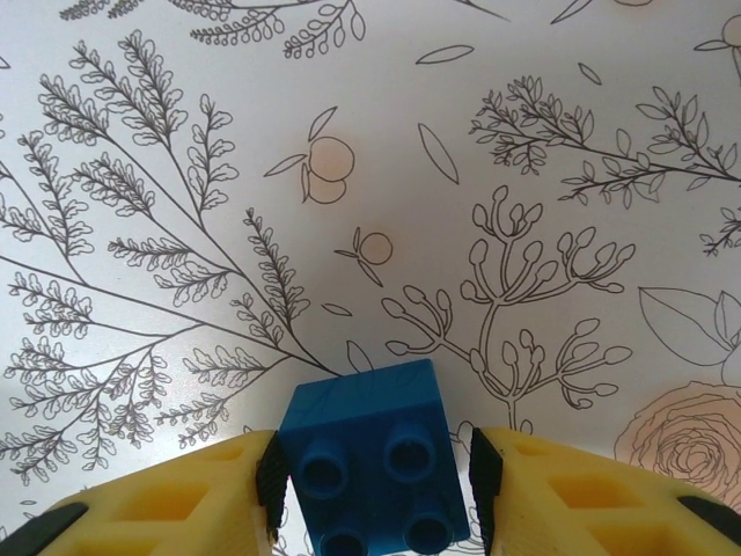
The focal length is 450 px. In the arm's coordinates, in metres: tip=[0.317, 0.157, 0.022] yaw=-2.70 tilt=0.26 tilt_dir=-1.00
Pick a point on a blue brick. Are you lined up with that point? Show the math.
Blue brick: pixel (371, 475)
Spot straight below the gripper: (379, 449)
Offset right in the image ≈ -0.001 m
Offset up in the image ≈ 0.000 m
Image right, in the arm's axes = (cos(yaw), sin(yaw)) = (cos(-2.70), sin(-2.70)) = (-0.904, -0.427)
Image up, in the arm's axes = (-sin(yaw), cos(yaw)) = (0.427, -0.904)
Move = offset right × image right + offset up × image up = -0.001 × (-0.904, -0.427) + 0.000 × (0.427, -0.904) = (0.001, 0.000) m
Goal = tip + move = (0.317, 0.157) + (0.001, 0.000) = (0.318, 0.157) m
Distance to move = √(0.001² + 0.000²) = 0.001 m
Lined up (within 0.02 m)? 0.001 < 0.02, so yes
